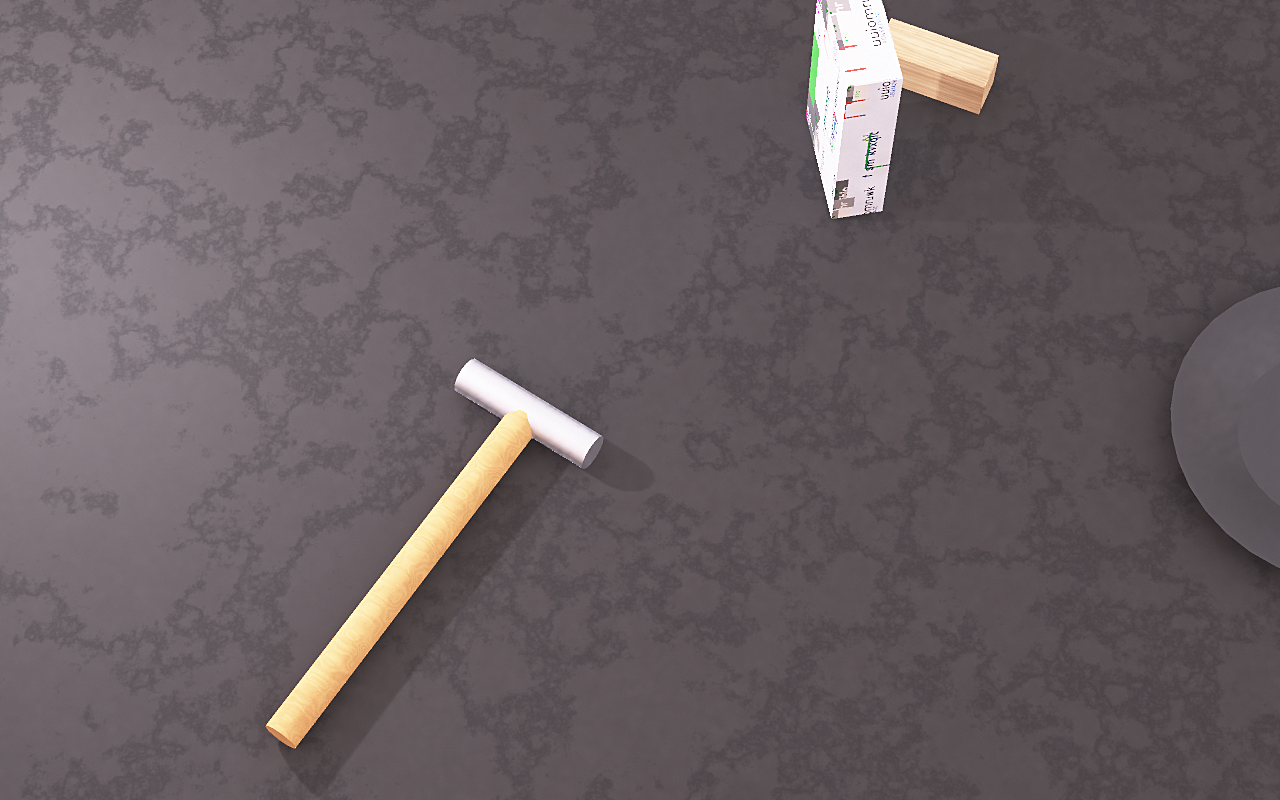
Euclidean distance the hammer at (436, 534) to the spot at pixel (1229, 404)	57 cm.
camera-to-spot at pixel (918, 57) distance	174 cm.
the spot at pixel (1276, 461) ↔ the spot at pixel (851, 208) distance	35 cm.
